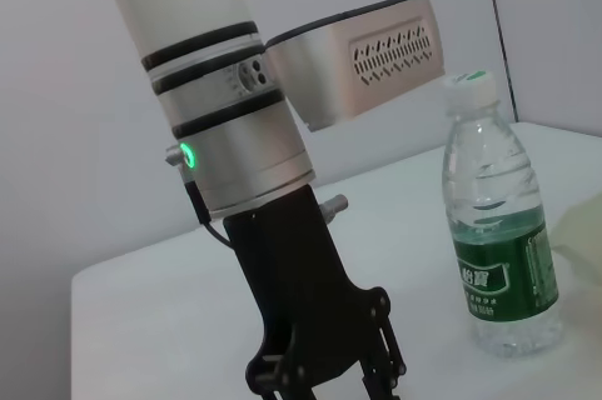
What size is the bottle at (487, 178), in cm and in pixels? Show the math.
Physical size ≈ 17.6 cm
Opposite edges: (467, 74), (523, 354)
Size in pixels = √((523 − 467)² + (354 − 74)²) = 286 px
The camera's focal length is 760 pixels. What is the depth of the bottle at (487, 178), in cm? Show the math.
Depth = focal length × physical size ÷ size in pixels = 760 × 17.6 ÷ 286 = 46.8 cm
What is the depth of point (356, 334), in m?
0.38
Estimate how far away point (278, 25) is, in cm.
91.8
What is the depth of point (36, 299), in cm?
86.7
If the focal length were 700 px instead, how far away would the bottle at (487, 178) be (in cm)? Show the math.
Depth = focal length × physical size ÷ size in pixels = 700 × 17.6 ÷ 286 = 43.1 cm
